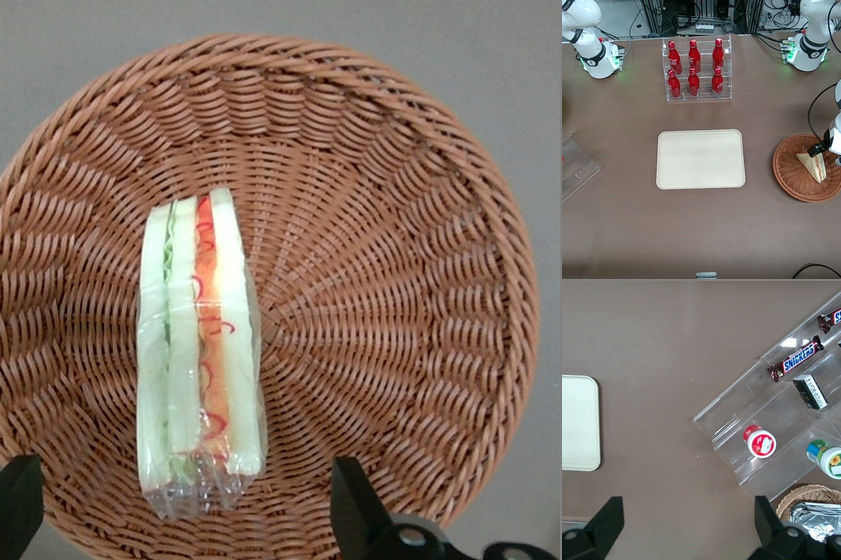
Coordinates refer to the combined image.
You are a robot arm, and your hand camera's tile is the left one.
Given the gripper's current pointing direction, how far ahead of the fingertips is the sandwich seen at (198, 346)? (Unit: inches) 1.8 in
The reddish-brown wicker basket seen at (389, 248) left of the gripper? Nope
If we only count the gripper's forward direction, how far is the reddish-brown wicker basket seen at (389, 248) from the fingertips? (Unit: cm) 13.1 cm
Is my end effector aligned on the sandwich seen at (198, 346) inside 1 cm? Nope
